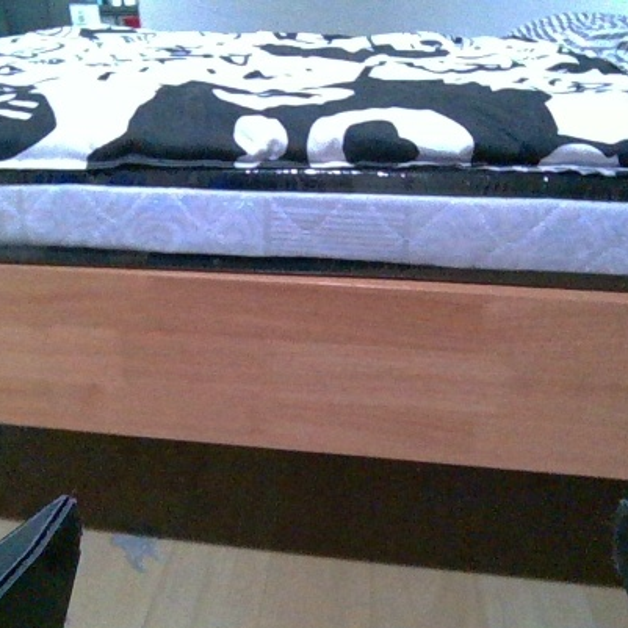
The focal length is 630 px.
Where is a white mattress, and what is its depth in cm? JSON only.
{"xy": [439, 230], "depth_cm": 48.7}
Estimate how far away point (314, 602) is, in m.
0.749
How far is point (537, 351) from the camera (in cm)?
50.0
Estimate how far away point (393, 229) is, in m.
0.491
